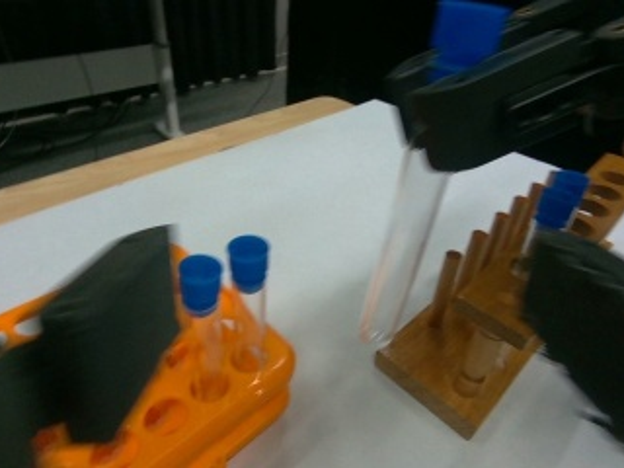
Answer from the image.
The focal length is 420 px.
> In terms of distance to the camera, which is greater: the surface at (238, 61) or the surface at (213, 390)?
Between the surface at (238, 61) and the surface at (213, 390), the one lying at greater depth is the surface at (238, 61).
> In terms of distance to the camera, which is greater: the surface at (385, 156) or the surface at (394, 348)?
Between the surface at (385, 156) and the surface at (394, 348), the one lying at greater depth is the surface at (385, 156).
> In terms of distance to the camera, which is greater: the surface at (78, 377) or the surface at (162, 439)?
Between the surface at (78, 377) and the surface at (162, 439), the one lying at greater depth is the surface at (162, 439).
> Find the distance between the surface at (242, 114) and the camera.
Measured from the camera, the surface at (242, 114) is 215.6 centimeters away.
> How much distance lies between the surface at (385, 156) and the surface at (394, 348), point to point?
Taking depth into account, the surface at (385, 156) and the surface at (394, 348) are 28.8 centimeters apart.
